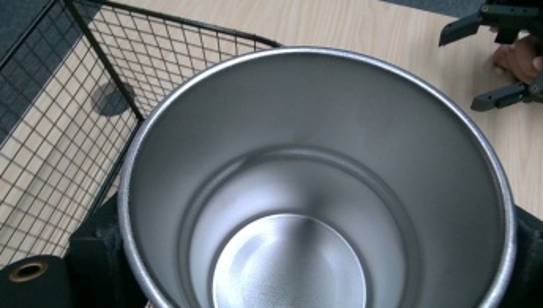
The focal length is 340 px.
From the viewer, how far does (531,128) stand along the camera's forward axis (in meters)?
0.376

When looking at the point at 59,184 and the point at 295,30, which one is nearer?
the point at 59,184

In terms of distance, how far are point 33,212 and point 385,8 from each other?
47.3 cm

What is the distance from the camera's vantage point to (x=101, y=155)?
35.2cm

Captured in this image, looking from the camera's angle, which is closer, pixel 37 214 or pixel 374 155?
pixel 374 155

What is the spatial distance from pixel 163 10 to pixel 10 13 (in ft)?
3.804

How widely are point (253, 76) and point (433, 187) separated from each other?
0.049 meters

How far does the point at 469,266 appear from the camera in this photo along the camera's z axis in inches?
2.56

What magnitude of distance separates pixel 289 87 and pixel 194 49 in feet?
1.207

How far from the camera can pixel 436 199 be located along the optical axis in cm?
7.8

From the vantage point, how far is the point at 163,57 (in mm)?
417

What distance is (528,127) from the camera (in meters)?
0.377

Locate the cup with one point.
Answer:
(313, 214)

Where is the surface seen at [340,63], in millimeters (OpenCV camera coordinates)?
(16, -21, 81)

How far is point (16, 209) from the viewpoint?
32.4cm

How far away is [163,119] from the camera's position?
71mm

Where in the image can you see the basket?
(30,135)

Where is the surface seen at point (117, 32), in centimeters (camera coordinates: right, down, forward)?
(-19.6, -15.4, 43.4)

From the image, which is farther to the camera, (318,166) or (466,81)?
(466,81)
